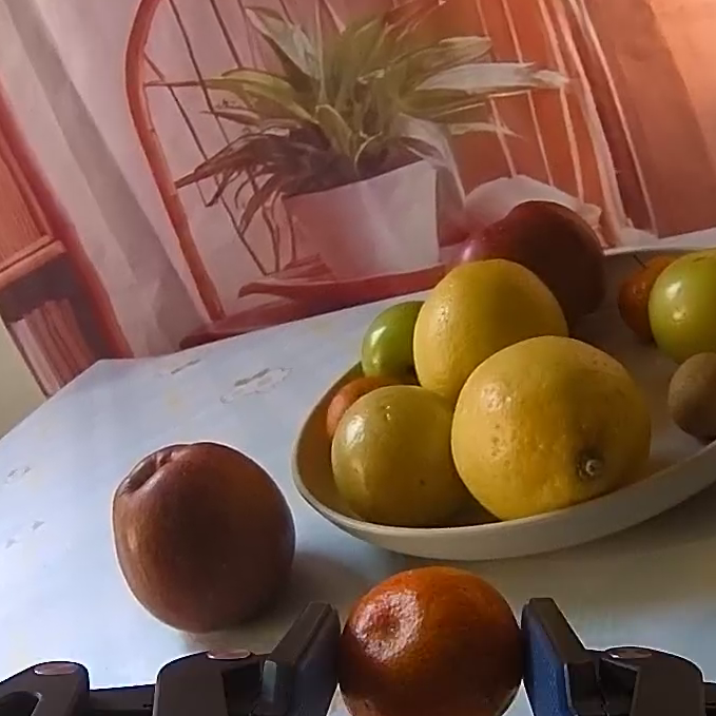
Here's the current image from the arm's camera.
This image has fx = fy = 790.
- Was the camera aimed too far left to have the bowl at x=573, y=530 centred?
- yes
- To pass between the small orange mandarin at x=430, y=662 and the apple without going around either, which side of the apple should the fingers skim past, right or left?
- right
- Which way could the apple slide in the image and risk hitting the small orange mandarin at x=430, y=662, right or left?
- right
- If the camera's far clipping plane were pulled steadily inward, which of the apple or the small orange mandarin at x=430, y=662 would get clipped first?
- the apple
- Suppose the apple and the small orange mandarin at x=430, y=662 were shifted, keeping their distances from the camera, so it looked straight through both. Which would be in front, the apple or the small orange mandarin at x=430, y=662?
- the small orange mandarin
